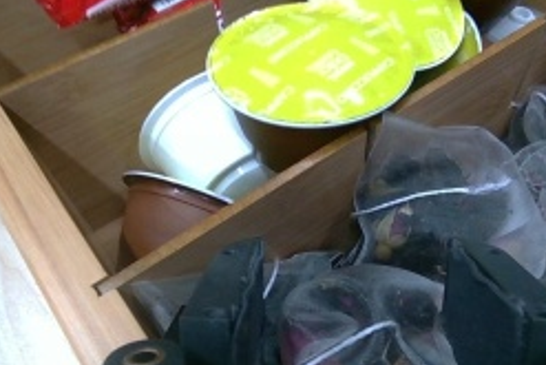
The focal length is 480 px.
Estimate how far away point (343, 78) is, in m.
0.115
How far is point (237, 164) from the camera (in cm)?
14.4
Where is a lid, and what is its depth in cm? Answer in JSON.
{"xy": [308, 60], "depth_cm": 11.9}
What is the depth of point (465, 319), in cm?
8.2
